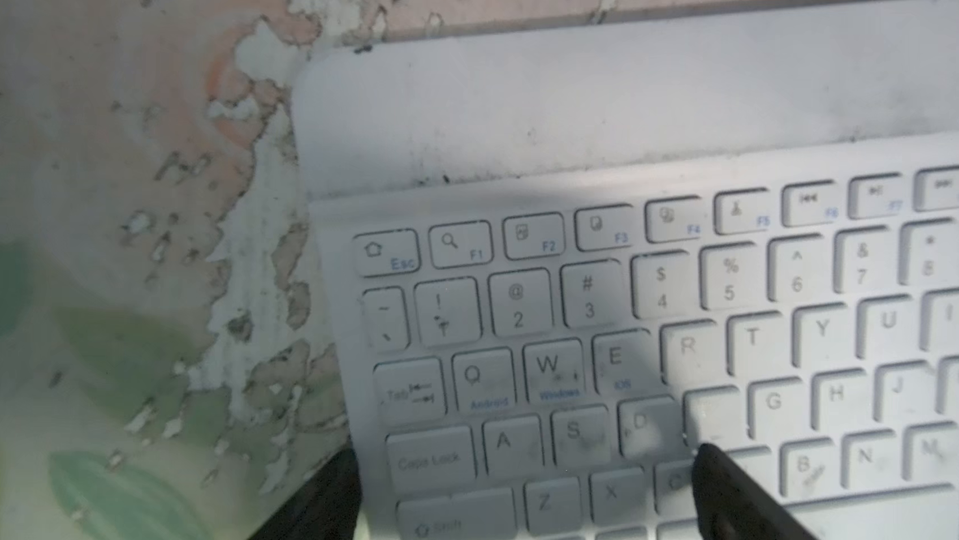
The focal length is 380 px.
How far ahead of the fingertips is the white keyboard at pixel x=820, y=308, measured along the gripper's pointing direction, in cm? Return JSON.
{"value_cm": 1.0}
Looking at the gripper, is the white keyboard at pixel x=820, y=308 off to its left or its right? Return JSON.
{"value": "right"}
